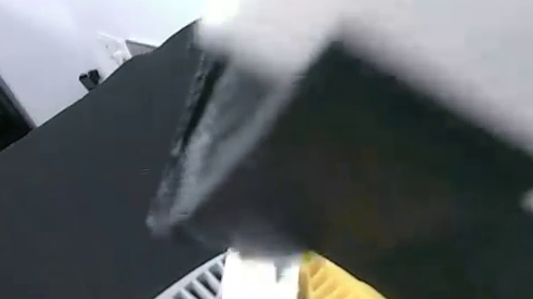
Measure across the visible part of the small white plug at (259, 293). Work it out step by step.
True span ≈ 1.7 cm
Edges: (221, 288), (297, 298)
Span in the image = √((297 - 221)² + (298 - 288)²) = 77 px
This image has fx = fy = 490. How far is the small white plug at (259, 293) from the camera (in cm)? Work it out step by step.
Distance from the camera = focal length · true span / span in the image = 490 · 1.7 / 77 = 10.8 cm
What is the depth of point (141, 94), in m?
0.49
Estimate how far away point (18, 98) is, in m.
1.61
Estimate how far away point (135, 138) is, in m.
0.43
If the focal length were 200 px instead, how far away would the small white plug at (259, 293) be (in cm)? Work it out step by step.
Distance from the camera = focal length · true span / span in the image = 200 · 1.7 / 77 = 4.4 cm
